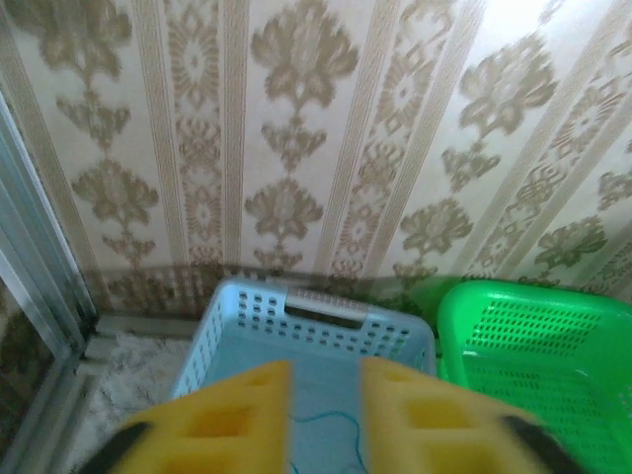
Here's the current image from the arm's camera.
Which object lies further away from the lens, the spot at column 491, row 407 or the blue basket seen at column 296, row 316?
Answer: blue basket seen at column 296, row 316
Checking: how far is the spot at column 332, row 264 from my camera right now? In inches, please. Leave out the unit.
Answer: 15.3
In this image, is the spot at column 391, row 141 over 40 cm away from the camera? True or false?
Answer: False
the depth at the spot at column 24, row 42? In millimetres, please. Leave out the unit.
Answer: 237
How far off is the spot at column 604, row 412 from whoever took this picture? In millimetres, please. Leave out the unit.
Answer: 421
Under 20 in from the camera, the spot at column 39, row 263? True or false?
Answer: True
